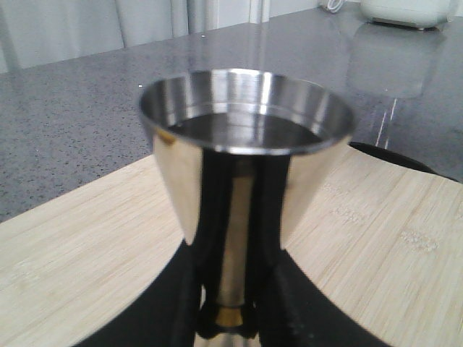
Seen through the back of a slide of this image, which side holds the pouring lip, right or left?
Answer:
right
To pan the camera from the polished steel jigger toward the pouring lip, which way should it not turn, left or right?
Answer:
right
A list sorted from nearest to farthest from the camera puts the polished steel jigger before the pouring lip. Is that order wrong or correct?
Answer:
wrong
